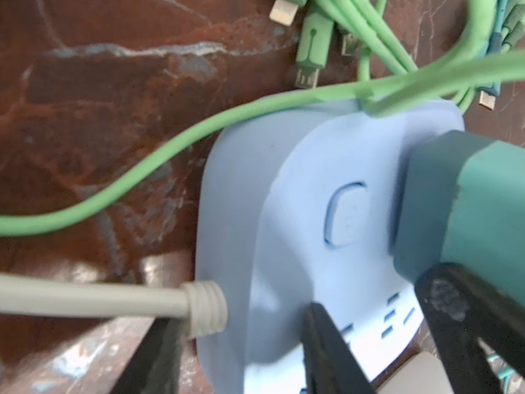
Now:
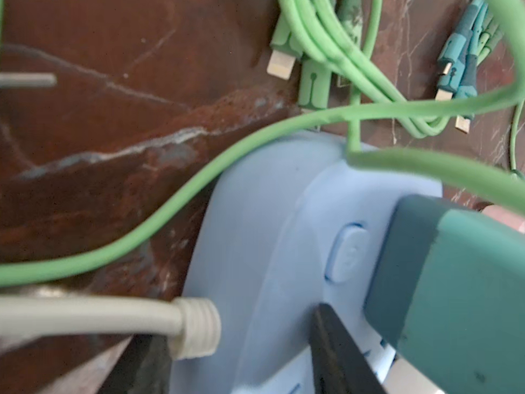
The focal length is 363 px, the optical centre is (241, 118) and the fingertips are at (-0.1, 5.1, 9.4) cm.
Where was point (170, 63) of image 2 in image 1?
out of view
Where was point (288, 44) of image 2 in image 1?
out of view
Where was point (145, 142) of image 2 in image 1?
[167, 47]
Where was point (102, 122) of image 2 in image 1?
[127, 17]
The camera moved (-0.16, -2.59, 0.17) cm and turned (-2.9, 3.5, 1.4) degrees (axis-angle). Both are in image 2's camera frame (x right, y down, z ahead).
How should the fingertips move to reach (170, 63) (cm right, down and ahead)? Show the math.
Match in image 1: out of view, so can't triangulate
Depth by eye ≈ 8.6 cm
Right of the camera = (x - centre x) × depth / focal length = (170 - 241) × 8.6 / 363 = -1.7 cm
Down from the camera = (y - centre y) × depth / focal length = (63 - 118) × 8.6 / 363 = -1.3 cm
Offset = (right, down, depth) - fingertips = (-1.7, -1.3, 8.6) - (-0.1, 5.1, 9.4) = (-1.6, -6.4, -0.8) cm
Between the fingers? no
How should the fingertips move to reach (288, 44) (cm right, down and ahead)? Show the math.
Match in image 1: out of view, so can't triangulate
Depth by eye ≈ 10.2 cm
Right of the camera ≈ 1.3 cm
Down from the camera ≈ -1.9 cm
Offset = (right, down, depth) - fingertips = (1.3, -1.9, 10.2) - (-0.1, 5.1, 9.4) = (1.4, -7.0, 0.8) cm
Between the fingers? no
